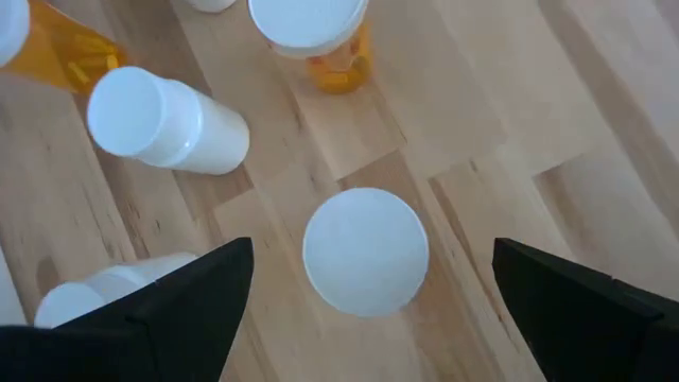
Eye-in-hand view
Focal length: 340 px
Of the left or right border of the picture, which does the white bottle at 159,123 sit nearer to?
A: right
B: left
B
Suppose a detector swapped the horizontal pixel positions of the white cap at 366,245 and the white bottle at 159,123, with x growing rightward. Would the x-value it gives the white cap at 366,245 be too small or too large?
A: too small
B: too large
A
